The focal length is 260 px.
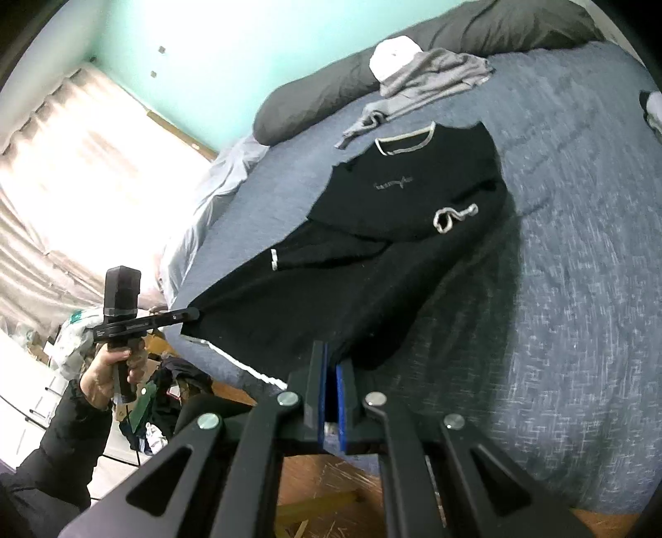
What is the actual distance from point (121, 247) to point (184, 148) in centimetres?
100.1

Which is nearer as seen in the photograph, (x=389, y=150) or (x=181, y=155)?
(x=389, y=150)

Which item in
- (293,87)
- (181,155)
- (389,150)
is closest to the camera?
(389,150)

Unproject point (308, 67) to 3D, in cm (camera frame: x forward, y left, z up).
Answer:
(101.7, 11.3, 119.4)

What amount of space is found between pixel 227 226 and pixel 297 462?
39.09 inches

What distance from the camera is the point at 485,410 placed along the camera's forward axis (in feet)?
0.65

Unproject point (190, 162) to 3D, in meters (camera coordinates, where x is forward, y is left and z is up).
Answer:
(1.754, 1.179, 1.034)

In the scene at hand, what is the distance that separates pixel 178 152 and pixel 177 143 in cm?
9.6

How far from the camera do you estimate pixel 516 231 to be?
0.28 m

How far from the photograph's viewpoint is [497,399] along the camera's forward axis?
0.643 feet

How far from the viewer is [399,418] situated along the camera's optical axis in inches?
2.81

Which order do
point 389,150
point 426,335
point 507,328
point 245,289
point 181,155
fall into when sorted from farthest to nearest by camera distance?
1. point 181,155
2. point 389,150
3. point 245,289
4. point 426,335
5. point 507,328

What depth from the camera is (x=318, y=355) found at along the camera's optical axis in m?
0.12

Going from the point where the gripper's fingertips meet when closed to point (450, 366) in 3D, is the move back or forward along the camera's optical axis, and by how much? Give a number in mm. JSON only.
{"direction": "forward", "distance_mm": 121}

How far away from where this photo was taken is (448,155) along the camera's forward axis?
0.39 meters

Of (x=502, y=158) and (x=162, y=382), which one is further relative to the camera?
(x=162, y=382)

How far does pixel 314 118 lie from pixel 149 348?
1.70 m

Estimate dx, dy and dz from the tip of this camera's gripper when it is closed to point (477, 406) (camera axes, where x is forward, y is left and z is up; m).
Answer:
(0.078, -0.151, -0.088)

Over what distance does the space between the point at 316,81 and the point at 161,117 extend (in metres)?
1.58

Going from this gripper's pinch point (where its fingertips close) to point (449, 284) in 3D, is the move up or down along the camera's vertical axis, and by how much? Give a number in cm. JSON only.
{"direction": "up", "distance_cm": 3.6}

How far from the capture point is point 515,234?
0.904ft

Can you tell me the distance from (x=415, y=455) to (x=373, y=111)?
0.83m

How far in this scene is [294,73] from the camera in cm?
107.0

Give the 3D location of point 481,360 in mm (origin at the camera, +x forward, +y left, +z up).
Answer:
(231, -164, -82)

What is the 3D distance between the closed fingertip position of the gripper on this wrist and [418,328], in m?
0.21

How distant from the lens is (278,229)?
27.46 inches

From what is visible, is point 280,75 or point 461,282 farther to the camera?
point 280,75
